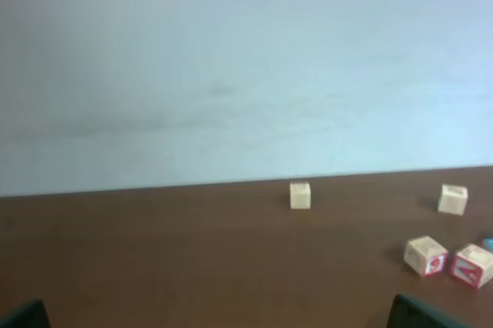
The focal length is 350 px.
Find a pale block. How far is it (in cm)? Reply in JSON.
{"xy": [456, 193], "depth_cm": 48.1}
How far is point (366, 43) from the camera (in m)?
0.52
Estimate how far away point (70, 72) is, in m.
0.58
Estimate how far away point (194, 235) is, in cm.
50.4
